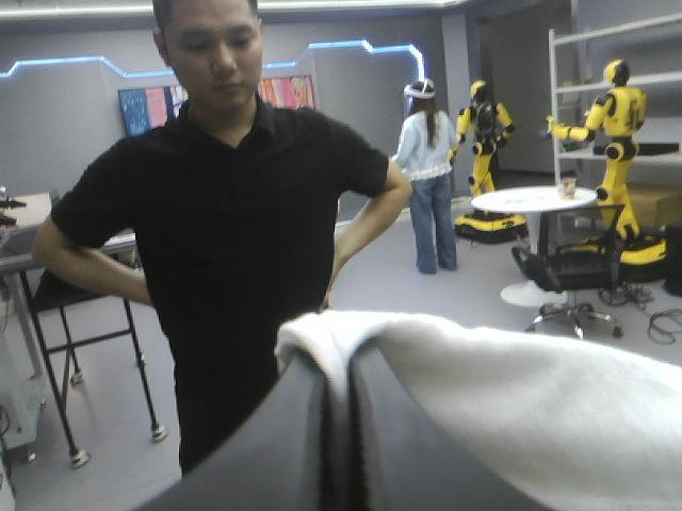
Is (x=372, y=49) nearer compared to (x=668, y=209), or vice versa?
(x=668, y=209)

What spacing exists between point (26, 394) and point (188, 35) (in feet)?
9.817

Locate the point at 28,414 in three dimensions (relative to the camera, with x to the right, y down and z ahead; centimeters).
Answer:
(-163.1, 98.4, 281.8)

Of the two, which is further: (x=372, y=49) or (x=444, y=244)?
(x=372, y=49)

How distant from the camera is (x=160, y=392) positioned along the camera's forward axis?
3200mm

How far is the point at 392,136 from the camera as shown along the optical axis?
584.4 cm

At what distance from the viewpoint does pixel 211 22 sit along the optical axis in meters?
0.785

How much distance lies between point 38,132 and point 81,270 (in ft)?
14.184

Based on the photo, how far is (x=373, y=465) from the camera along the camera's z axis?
68mm

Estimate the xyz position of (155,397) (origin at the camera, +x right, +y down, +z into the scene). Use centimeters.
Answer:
(-107.8, 100.3, 315.3)

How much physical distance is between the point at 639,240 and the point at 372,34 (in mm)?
3598

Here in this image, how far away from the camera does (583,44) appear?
457.3cm

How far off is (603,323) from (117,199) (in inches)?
109.29

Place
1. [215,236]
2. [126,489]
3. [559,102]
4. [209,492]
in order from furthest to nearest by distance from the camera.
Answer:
[559,102]
[126,489]
[215,236]
[209,492]

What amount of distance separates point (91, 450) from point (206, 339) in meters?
2.213

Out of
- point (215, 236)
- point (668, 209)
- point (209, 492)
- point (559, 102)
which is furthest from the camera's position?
point (559, 102)

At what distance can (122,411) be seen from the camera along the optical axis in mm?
3087

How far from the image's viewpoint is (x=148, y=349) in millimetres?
3786

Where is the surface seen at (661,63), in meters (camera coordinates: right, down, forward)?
(2.463, -1.264, 4.044)

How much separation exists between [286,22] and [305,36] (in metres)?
0.231

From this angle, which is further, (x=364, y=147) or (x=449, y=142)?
(x=449, y=142)

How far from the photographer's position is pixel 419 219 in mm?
3974

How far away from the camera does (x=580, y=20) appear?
15.234ft
